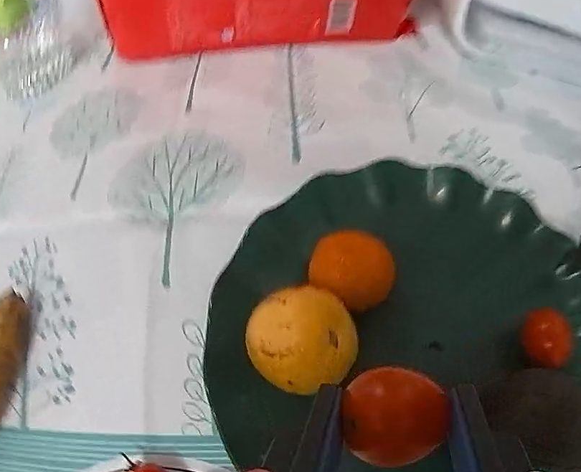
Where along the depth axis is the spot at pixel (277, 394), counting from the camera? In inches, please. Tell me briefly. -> From the lens, the spot at pixel (277, 394) is about 8.4in away.
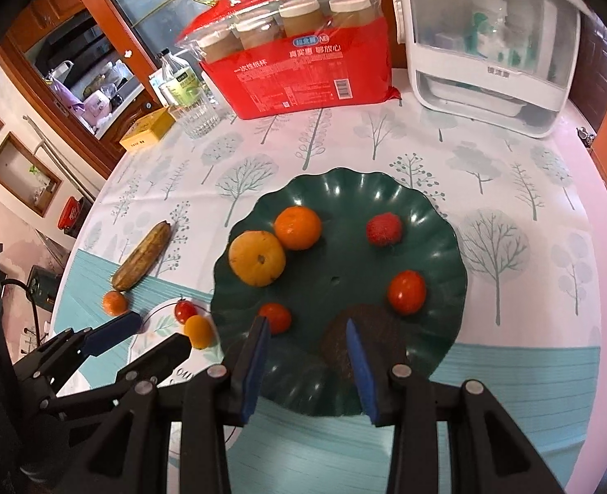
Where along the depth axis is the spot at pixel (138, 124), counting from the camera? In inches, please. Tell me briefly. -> From the lens, the spot at pixel (138, 124) is about 21.9in away.
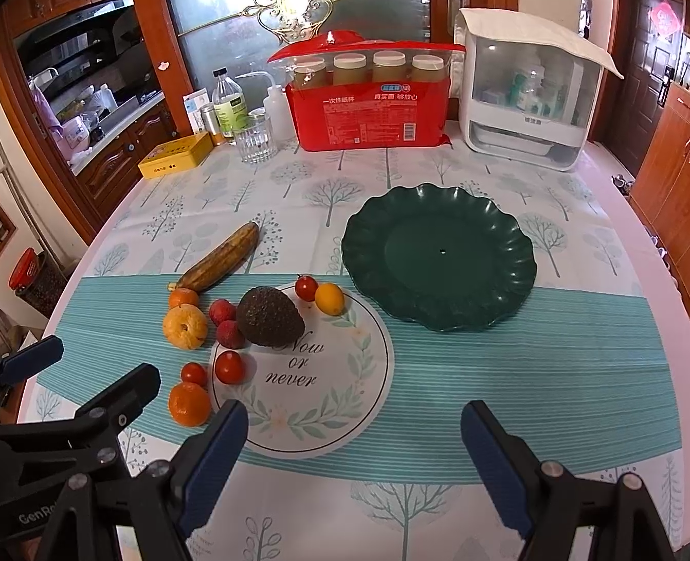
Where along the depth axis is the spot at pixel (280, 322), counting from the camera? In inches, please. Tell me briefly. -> From the lens, the spot at pixel (280, 322) is about 12.0in away.
